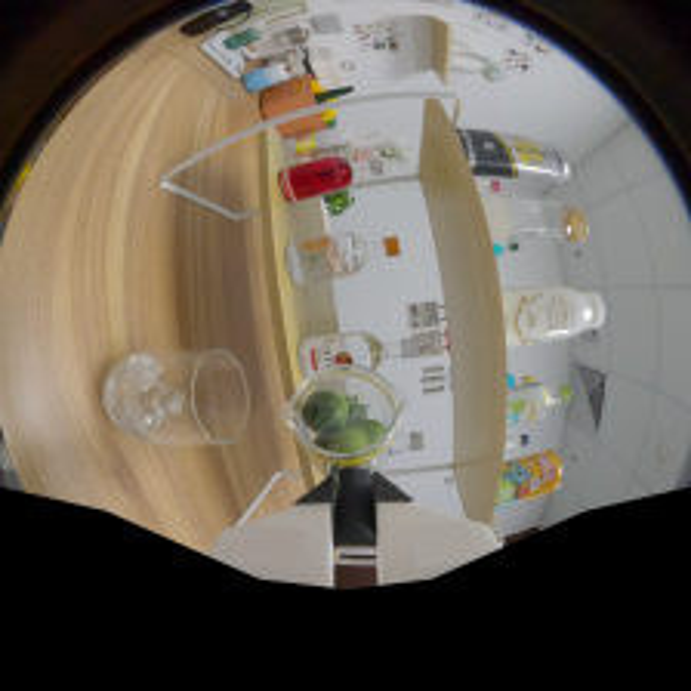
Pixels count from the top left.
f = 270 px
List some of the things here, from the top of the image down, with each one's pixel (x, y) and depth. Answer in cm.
- red bottle: [319, 177]; 21.0 cm
- clear liquor bottle: [340, 254]; 21.1 cm
- wooden shelf: [470, 276]; 21.8 cm
- white bottle: [544, 313]; 18.2 cm
- wooden shelf: [297, 313]; 23.9 cm
- clear liquor bottle: [356, 347]; 21.9 cm
- clear glass with ice: [189, 396]; 12.8 cm
- orange beverage can: [522, 479]; 20.7 cm

